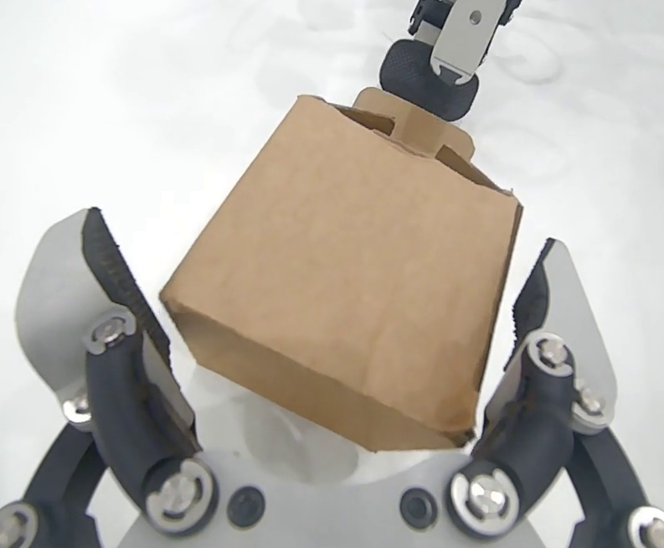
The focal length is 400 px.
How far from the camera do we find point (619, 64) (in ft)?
1.05

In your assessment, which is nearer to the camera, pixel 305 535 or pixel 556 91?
pixel 305 535

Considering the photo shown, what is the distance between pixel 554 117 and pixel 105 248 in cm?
29.9

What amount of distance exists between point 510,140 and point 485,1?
0.10 meters

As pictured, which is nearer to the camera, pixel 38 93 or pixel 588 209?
pixel 38 93

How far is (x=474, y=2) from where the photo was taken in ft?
0.57

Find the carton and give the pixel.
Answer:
[345, 261]

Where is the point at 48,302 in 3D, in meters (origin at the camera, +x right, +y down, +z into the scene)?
(-0.060, 0.006, 0.085)

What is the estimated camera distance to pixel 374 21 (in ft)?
0.90

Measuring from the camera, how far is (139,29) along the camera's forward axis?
9.02 inches

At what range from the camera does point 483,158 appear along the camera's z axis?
243 millimetres

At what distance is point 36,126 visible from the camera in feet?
0.63

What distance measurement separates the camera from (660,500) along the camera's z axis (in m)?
0.18

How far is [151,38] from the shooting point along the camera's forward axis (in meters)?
0.23

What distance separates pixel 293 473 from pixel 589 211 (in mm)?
227

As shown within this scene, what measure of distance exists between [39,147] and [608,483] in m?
0.25

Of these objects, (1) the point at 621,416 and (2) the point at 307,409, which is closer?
(2) the point at 307,409

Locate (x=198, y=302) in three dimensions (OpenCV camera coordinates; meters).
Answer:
(-0.035, 0.007, 0.106)
